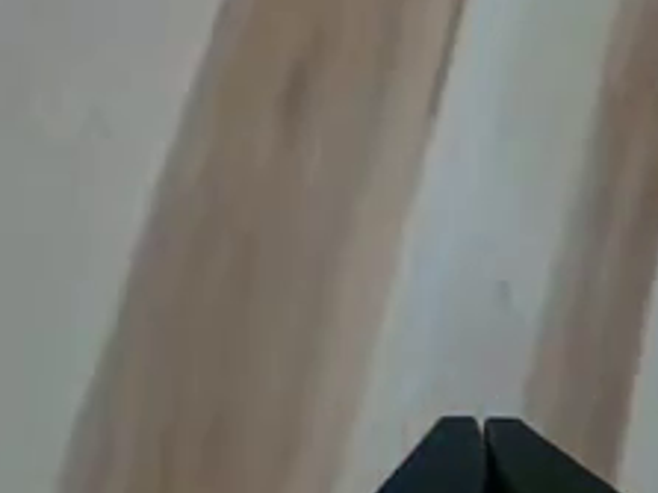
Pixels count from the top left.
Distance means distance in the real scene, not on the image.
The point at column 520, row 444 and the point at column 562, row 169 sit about 3.3 inches from each other.
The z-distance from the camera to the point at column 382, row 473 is 6.1 inches.
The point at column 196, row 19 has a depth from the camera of 7.1 inches.
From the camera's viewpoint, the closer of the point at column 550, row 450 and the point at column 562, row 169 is the point at column 550, row 450.
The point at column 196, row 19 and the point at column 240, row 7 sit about 0.3 inches from each other.
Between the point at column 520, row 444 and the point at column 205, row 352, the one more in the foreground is the point at column 520, row 444.
